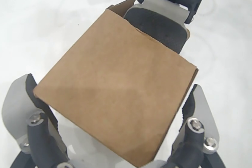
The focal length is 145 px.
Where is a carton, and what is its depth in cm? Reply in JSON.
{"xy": [115, 97], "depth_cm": 8.8}
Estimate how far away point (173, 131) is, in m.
0.168
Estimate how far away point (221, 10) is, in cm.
24.4
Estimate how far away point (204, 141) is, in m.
0.077
